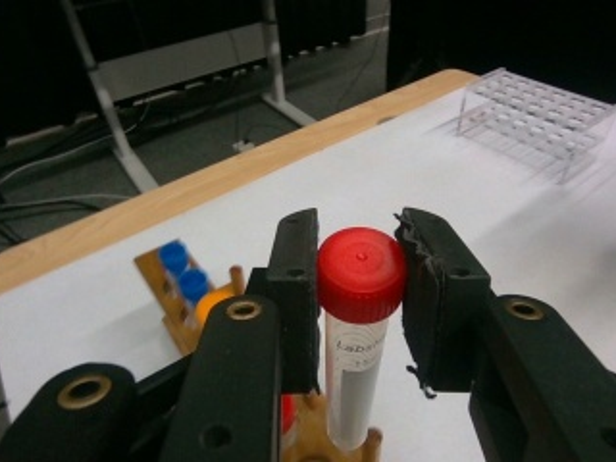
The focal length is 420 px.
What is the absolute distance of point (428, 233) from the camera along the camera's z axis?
0.09 metres

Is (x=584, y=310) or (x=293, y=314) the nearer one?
(x=293, y=314)

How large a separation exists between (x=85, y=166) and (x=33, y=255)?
1.45 m

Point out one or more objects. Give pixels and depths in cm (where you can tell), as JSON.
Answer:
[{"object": "clear plastic rack", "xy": [536, 116]}, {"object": "red-capped tube", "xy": [360, 276], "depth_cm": 8.8}]

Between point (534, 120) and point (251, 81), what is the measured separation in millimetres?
2030

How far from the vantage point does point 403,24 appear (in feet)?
4.91

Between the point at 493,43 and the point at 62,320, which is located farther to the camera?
the point at 493,43

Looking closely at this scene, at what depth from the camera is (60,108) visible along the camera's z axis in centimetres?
193.9

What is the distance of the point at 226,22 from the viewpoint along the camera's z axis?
1.80 metres

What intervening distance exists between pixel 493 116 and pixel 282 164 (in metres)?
0.28

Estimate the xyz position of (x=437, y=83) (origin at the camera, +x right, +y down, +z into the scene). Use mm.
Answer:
(234, -265, 744)

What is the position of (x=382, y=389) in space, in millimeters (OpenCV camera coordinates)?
(55, 117, 305)

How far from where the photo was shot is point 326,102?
2.05 meters

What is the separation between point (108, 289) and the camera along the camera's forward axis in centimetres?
39.8

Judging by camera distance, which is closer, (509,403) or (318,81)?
(509,403)

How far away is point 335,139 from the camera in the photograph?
0.62m

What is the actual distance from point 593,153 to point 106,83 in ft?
5.36

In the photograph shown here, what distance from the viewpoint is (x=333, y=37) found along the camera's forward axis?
8.369ft
